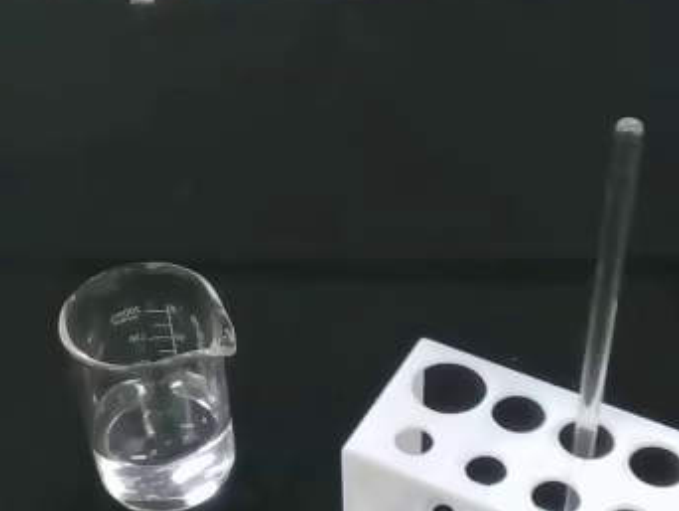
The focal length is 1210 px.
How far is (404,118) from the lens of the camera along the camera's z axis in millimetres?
796

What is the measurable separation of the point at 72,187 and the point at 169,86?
0.397ft

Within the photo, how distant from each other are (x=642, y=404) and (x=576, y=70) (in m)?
0.31

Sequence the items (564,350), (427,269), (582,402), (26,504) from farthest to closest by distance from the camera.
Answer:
(427,269), (564,350), (26,504), (582,402)

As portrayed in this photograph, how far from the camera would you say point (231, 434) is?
56.2cm

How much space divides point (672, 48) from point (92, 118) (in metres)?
0.40

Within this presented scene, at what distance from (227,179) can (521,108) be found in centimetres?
20.3

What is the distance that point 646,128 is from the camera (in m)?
0.78

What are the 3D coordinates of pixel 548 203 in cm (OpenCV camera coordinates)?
(12.5, -3.1, 72.4)

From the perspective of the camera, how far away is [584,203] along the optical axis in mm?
723

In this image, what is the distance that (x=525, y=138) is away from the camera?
0.78 m

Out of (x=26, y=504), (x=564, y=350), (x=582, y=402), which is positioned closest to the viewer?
(x=582, y=402)

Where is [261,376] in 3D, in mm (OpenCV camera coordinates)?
(-40, 62, 619)

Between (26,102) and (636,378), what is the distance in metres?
0.45

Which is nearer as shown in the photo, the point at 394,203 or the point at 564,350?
the point at 564,350

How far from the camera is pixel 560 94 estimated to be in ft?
2.67

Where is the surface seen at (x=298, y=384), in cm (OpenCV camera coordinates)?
(-2.1, 6.6, 61.3)

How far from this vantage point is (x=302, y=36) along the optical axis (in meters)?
0.88

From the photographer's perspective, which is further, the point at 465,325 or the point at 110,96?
the point at 110,96

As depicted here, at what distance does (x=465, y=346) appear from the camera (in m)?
0.63

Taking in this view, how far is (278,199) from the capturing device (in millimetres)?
731

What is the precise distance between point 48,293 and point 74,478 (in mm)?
136

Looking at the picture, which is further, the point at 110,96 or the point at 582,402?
the point at 110,96
